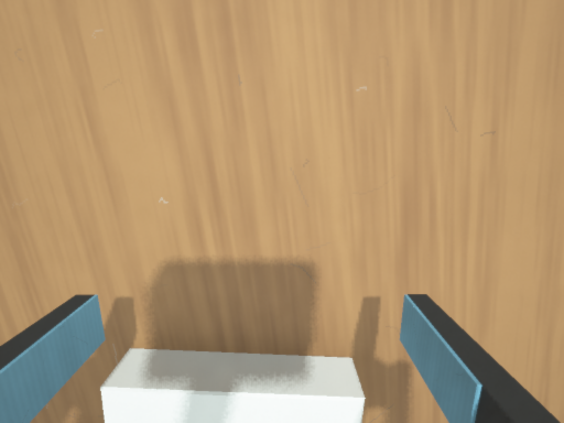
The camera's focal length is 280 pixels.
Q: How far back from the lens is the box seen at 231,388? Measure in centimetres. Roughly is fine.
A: 11 cm
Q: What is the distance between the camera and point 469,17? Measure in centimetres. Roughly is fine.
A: 9 cm
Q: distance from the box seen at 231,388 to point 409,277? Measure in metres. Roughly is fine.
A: 0.08 m
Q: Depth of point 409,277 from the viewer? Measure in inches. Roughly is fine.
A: 5 in
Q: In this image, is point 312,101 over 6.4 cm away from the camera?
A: yes
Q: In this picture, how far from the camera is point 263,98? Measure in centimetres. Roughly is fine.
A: 10 cm
